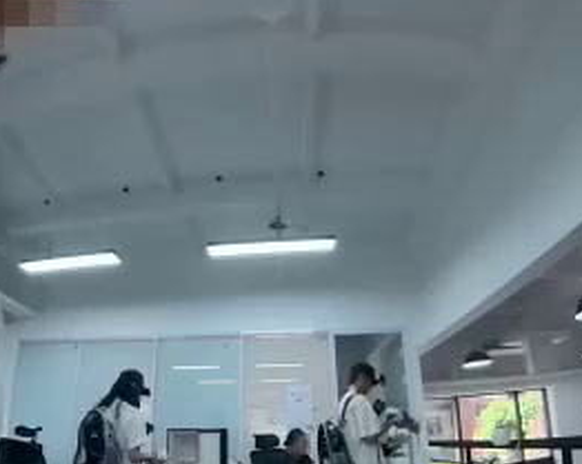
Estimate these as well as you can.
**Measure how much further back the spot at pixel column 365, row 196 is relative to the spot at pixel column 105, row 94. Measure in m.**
1.20 m

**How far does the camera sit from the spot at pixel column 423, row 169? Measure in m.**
3.68 m

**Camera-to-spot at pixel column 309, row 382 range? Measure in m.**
3.67 m

